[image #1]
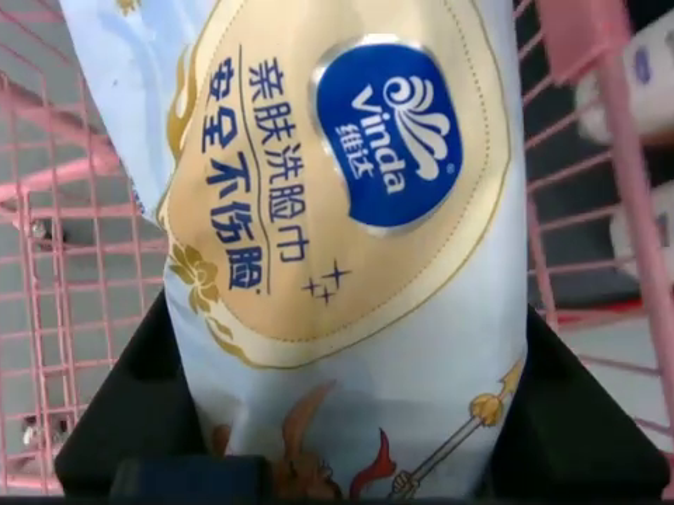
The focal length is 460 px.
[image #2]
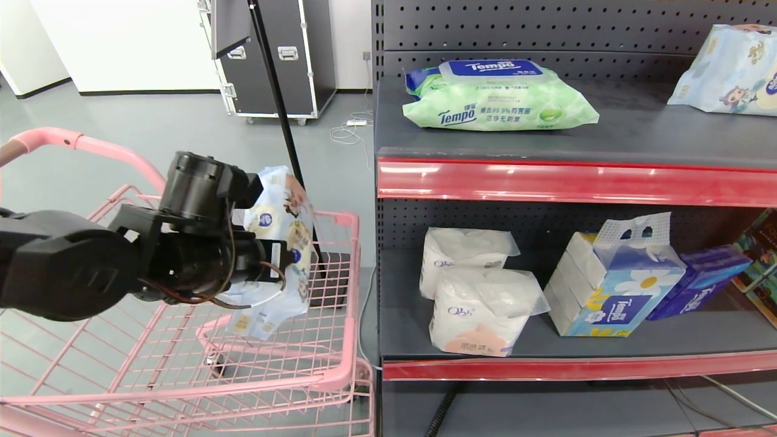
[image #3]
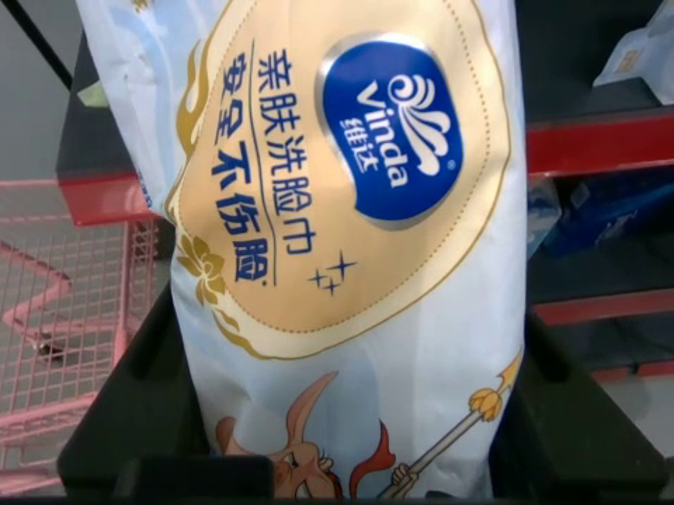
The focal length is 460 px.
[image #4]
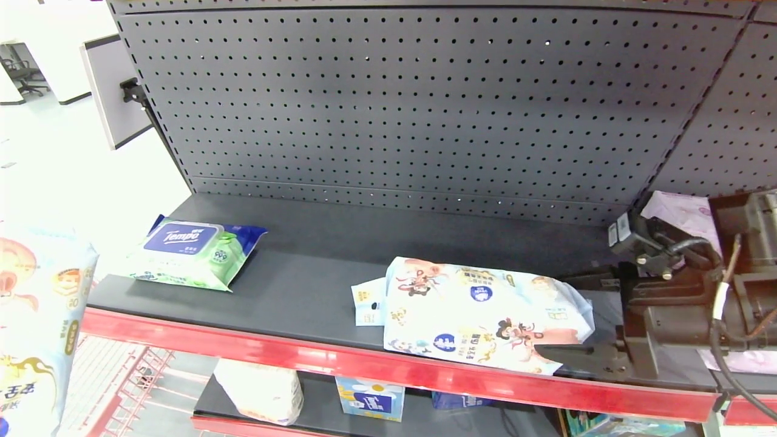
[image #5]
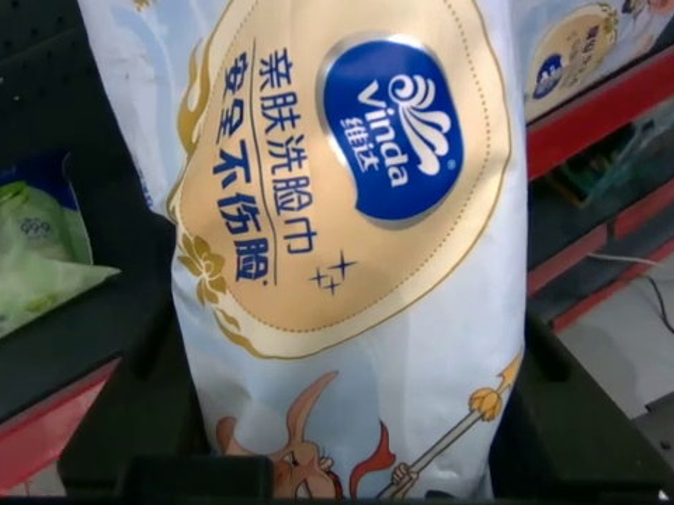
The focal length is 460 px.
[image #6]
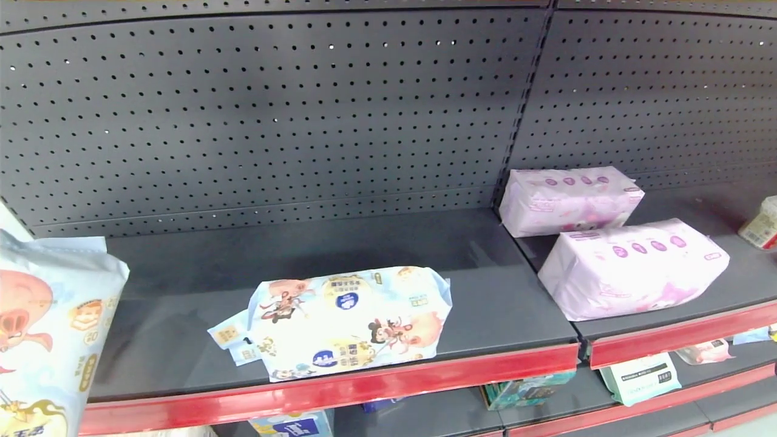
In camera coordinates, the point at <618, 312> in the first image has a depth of 15.1in.
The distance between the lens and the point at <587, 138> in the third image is 14.5in.
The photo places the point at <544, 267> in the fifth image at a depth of 30.2in.
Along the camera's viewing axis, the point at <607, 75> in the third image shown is 14.8in out.
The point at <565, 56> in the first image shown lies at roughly 7.6in from the camera.
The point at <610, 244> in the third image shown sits 31.0in from the camera.
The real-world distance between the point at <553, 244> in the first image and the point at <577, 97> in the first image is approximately 4.6in.
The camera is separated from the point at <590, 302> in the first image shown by 15.0in.
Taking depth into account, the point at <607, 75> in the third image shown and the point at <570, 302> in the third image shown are 17.5in apart.
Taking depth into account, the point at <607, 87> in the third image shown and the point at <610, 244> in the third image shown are 19.1in apart.
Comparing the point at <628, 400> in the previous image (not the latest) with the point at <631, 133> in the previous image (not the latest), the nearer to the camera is the point at <631, 133> in the previous image (not the latest).
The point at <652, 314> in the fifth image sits 45.5in from the camera.
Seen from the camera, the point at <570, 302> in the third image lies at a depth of 29.1in.
